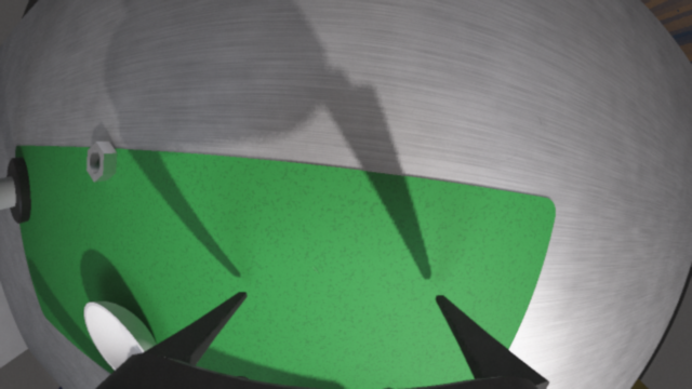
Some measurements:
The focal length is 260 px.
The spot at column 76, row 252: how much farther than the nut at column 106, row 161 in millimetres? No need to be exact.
Roughly 25 millimetres
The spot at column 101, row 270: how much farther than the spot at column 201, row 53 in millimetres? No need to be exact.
Roughly 25 millimetres
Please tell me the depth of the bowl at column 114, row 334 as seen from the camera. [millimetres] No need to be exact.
Roughly 148 millimetres
